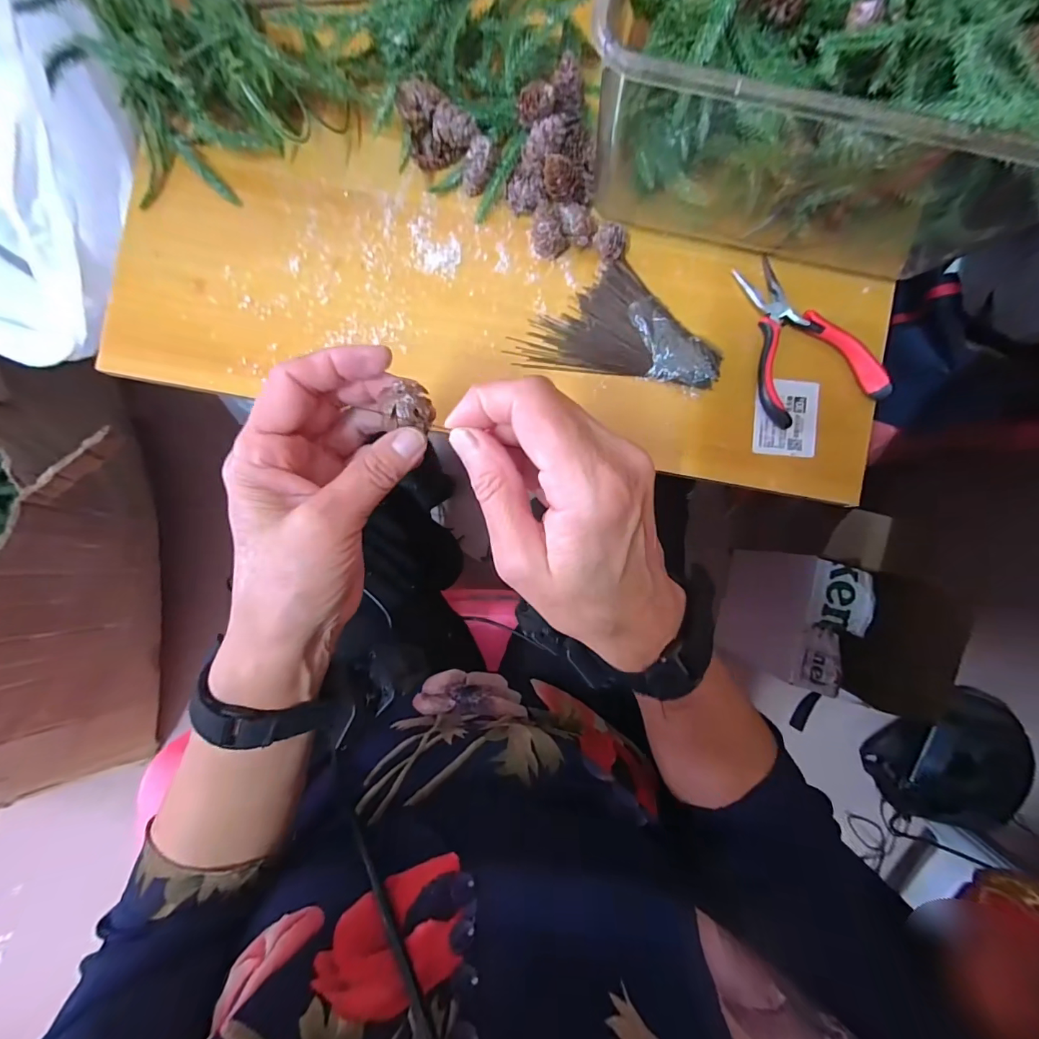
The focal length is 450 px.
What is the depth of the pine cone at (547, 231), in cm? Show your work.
Edges: (549, 204), (549, 260)
True size parallel to the image plane ≈ 4.2 cm
Size in pixels = 260 − 204 = 56 px
Depth = focal length × true size ÷ size in pixels = 450 × 4.2 ÷ 56 = 33.8 cm
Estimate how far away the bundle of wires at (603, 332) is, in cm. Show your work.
Edges: (515, 343), (720, 369)
True size parallel to the image plane ≈ 15.7 cm
Size in pixels = √((720 − 515)² + (369 − 343)²) = 207 px
Depth = focal length × true size ÷ size in pixels = 450 × 15.7 ÷ 207 = 34.1 cm
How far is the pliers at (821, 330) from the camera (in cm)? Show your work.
Edges: (735, 270), (786, 430)
True size parallel to the image plane ≈ 12.7 cm
Size in pixels = √((786 − 735)² + (430 − 270)²) = 168 px
Depth = focal length × true size ÷ size in pixels = 450 × 12.7 ÷ 168 = 34.0 cm
